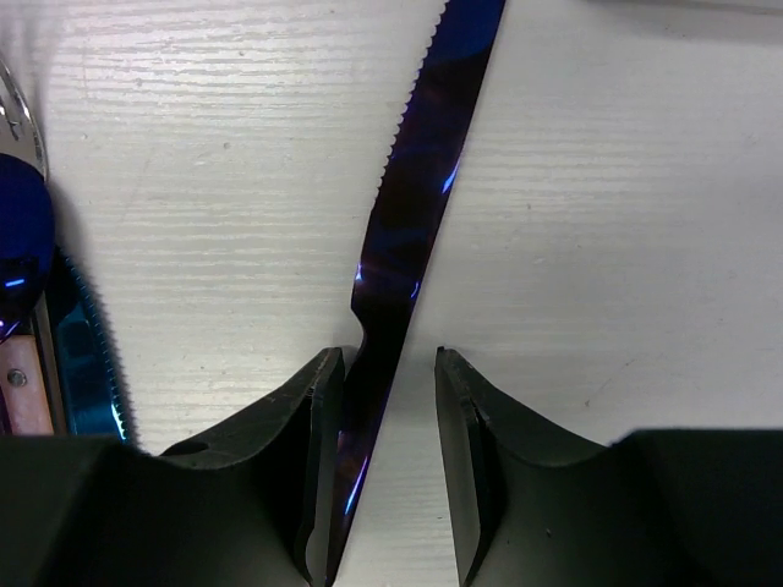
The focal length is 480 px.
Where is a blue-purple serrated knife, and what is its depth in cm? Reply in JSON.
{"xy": [422, 165], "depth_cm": 13.7}
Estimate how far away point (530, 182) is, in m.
0.138
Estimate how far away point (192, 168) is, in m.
0.137
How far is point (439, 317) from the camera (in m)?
0.147
